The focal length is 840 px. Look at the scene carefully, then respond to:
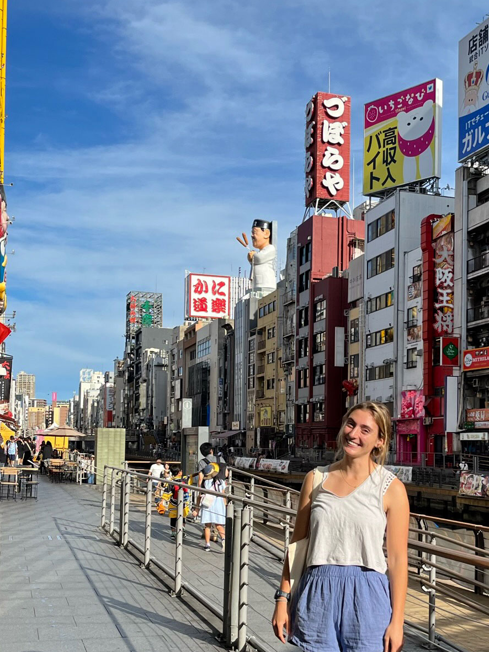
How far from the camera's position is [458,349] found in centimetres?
4486

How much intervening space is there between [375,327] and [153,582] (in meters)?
47.7

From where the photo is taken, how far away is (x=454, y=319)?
4598 centimetres

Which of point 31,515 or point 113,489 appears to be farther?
point 31,515

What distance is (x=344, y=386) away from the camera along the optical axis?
5810 cm

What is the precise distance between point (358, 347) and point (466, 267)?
1556 centimetres

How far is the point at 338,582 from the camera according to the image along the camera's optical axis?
2903mm

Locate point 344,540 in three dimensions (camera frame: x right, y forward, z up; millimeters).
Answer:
(356, 2913, -765)

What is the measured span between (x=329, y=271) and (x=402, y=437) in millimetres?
20442

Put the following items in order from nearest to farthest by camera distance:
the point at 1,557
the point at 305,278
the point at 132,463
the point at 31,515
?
the point at 1,557 → the point at 31,515 → the point at 132,463 → the point at 305,278

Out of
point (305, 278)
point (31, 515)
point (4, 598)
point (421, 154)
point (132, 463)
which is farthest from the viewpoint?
point (305, 278)

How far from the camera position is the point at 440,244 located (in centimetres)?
4794

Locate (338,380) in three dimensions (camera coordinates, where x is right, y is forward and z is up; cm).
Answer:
(709, 6302, -416)

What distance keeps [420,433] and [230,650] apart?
43.9m

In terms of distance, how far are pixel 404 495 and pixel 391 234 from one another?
172 feet

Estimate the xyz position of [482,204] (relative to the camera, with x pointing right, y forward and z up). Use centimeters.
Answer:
(1241, 4373, 634)

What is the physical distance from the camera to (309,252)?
68.7 m

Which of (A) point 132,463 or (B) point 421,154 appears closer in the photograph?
(A) point 132,463

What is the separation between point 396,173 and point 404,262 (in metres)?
6.84

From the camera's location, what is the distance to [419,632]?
6395mm

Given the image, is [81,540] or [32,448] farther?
[32,448]

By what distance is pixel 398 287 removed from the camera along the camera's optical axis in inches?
2072

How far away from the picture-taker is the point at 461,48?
45853 mm
